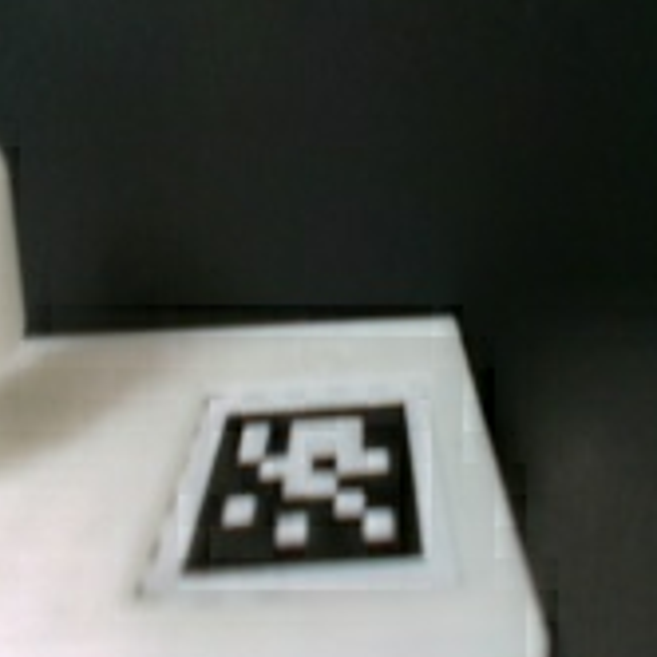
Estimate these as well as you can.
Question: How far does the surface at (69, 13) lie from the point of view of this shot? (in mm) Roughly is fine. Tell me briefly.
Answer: It's roughly 86 millimeters from the lens.

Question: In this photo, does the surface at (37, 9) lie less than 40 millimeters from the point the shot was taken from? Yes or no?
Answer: No.

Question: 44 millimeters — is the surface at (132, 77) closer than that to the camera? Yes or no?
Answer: No.

